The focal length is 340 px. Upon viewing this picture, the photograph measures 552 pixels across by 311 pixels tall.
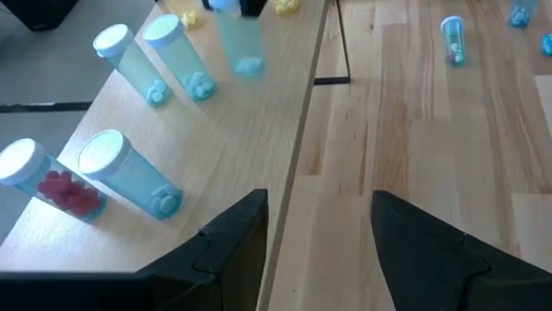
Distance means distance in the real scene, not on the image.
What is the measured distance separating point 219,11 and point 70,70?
2579mm

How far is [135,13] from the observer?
2529 millimetres

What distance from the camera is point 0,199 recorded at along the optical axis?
180.1 cm

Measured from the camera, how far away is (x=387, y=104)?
0.388 m

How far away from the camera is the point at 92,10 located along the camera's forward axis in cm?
276.9

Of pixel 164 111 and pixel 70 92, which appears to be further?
pixel 70 92

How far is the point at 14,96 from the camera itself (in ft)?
7.706

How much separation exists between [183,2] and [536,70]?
37.4 cm

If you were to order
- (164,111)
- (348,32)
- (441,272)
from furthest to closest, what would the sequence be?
(348,32)
(164,111)
(441,272)

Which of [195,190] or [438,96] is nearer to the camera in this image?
[195,190]

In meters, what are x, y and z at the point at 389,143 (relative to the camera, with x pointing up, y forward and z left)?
(0.012, 0.359, -0.122)

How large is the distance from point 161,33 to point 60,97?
7.696 feet

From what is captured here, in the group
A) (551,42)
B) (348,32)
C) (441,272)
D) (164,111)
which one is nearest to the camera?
(441,272)

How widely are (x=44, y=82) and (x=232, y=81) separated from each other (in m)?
2.602

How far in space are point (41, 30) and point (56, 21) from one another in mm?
187

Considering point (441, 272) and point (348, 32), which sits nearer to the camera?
point (441, 272)

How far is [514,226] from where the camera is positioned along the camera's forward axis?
0.278m

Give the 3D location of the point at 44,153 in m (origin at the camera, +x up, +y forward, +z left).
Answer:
(0.001, 0.197, 0.129)

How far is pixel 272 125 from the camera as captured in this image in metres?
0.228

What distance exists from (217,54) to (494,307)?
27.3cm

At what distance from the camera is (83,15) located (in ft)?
9.017

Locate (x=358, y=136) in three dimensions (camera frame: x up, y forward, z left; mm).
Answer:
(21, 376, -93)

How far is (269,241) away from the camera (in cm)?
18.2
